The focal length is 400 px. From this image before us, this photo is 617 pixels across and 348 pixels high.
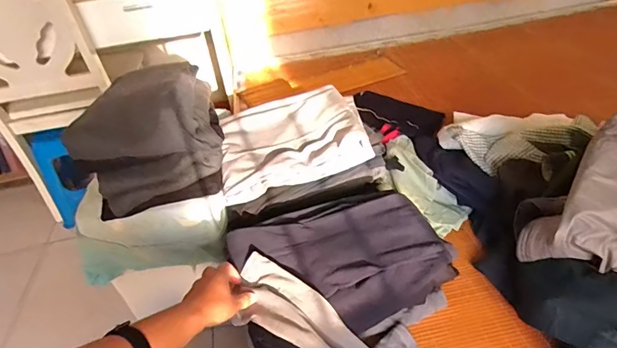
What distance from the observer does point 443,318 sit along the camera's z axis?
70.7cm

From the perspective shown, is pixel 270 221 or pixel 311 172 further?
pixel 311 172

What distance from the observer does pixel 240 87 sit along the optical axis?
5.053 ft

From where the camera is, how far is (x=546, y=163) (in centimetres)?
84.2

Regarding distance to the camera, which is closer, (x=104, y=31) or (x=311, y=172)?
(x=311, y=172)

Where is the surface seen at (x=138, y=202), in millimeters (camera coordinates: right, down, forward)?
(-351, 58, 823)

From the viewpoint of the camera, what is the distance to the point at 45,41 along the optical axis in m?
1.142

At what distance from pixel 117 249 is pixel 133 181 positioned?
17.2 cm

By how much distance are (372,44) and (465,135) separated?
91.9cm

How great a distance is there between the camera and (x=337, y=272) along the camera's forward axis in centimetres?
68.7

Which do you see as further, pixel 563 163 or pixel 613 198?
pixel 563 163

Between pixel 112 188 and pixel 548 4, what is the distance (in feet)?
6.569

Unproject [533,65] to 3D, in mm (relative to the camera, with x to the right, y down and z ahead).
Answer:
(822, -396, 1472)

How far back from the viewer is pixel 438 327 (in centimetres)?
69.6

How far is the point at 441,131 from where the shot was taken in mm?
1007

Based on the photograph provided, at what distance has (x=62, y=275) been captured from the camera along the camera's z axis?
1.441 metres

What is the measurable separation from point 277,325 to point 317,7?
1.345 meters

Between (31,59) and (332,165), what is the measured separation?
99.2cm

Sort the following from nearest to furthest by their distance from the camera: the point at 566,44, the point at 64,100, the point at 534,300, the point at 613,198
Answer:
the point at 613,198 < the point at 534,300 < the point at 64,100 < the point at 566,44

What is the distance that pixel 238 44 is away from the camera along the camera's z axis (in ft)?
5.752

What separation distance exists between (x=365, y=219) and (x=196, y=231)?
0.364 metres

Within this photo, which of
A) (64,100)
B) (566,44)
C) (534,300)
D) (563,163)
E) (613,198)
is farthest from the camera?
(566,44)

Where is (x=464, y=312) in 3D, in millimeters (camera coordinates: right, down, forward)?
(280, 248, 714)
